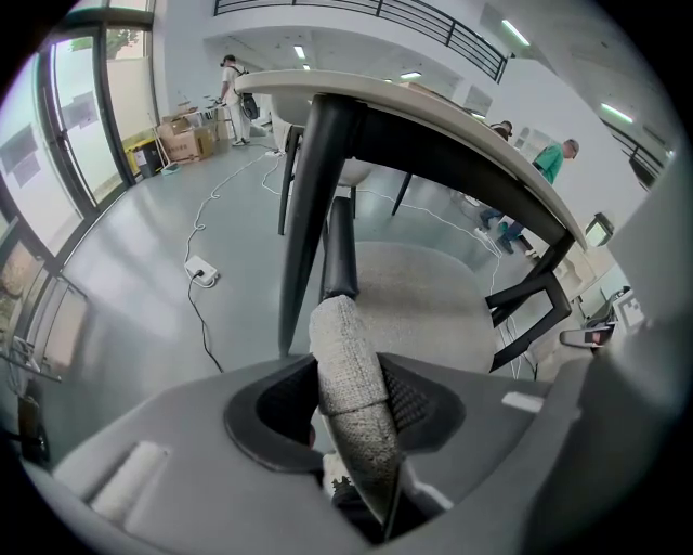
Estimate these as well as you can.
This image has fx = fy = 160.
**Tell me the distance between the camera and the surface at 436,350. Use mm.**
The surface at 436,350 sits about 257 mm away.

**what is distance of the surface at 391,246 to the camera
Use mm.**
Close to 372 mm.

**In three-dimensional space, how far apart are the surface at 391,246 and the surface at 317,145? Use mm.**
The distance is about 294 mm.

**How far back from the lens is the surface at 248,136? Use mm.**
I'd say 2191 mm.

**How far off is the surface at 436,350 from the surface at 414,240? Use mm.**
approx 1094 mm

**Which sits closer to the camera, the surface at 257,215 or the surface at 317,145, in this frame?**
Looks like the surface at 317,145.

